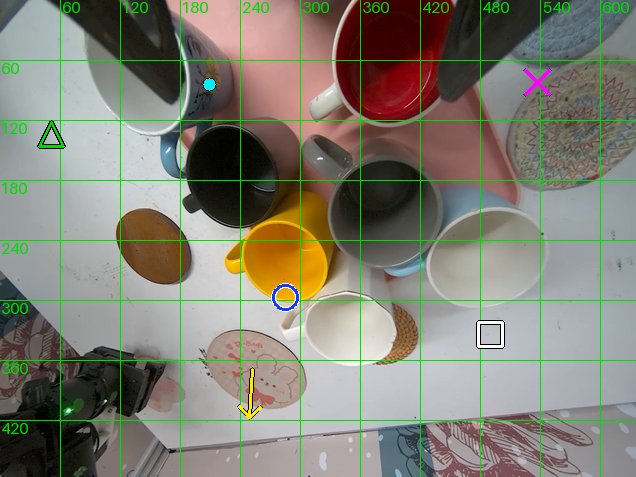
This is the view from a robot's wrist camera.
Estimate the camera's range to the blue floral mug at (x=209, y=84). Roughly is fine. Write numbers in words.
two hundred seventeen millimetres

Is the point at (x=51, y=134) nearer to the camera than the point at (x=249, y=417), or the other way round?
the point at (x=51, y=134)

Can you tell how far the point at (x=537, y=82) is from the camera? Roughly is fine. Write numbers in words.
two hundred forty-six millimetres

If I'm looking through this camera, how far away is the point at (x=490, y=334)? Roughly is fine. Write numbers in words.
three hundred fifty-five millimetres

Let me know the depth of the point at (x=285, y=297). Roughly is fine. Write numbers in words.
two hundred fifty-nine millimetres

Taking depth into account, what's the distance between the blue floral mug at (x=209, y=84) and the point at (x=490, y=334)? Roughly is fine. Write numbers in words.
four hundred fifteen millimetres

